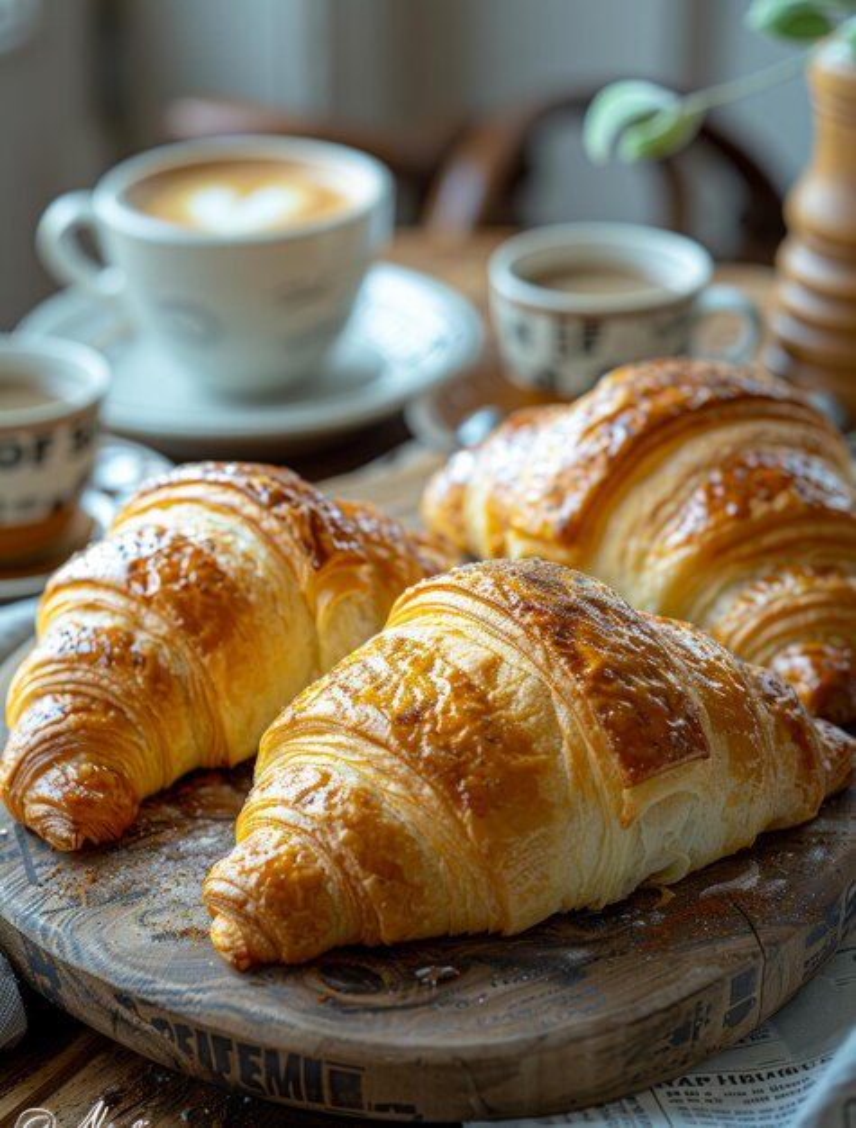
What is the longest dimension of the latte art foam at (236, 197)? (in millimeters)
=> 74 millimeters.
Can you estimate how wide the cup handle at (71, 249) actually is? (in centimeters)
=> 2.0 centimeters.
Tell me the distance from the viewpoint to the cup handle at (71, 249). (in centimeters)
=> 82.8 centimeters.
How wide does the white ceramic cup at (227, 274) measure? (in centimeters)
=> 10.6 centimeters.
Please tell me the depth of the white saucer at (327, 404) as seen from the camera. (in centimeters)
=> 79.2 centimeters.
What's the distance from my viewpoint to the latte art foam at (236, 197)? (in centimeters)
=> 81.9 centimeters.
